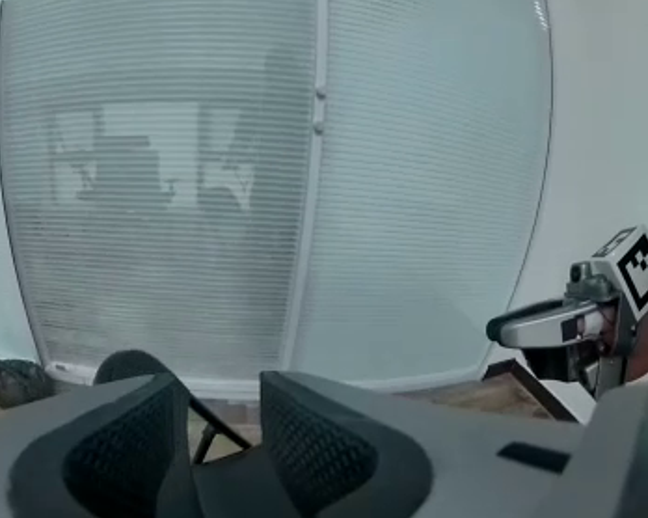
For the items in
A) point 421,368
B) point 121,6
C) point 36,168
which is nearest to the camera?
point 121,6

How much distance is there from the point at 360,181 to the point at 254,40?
0.565 metres

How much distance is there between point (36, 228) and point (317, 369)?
1280mm

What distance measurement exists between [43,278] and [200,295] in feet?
2.112

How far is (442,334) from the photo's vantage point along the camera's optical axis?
1.373 m

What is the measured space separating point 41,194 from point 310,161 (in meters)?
0.943

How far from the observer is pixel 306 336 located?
1135 mm

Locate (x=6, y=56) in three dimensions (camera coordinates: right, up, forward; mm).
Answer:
(-980, 700, 397)

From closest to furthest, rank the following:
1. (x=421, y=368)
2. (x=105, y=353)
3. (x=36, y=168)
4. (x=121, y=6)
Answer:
1. (x=121, y=6)
2. (x=36, y=168)
3. (x=105, y=353)
4. (x=421, y=368)

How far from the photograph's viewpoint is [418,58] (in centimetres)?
87.5

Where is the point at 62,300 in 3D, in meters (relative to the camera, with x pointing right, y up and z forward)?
(-0.989, -0.190, 0.778)

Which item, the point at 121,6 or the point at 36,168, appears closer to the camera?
the point at 121,6

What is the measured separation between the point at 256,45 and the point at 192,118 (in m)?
0.301

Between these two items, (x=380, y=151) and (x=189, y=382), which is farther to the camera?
(x=189, y=382)

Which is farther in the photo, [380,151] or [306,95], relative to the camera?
[380,151]

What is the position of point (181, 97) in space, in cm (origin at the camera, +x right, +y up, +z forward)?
(-39.8, 49.5, 69.4)

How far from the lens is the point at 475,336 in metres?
1.471

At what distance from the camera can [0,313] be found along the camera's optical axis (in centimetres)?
66.7

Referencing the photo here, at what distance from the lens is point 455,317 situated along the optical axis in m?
1.357

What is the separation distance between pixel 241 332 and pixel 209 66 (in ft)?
3.140

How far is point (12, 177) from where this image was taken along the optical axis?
0.552 metres

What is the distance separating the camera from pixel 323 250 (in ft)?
3.326

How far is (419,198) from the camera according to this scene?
3.481 feet
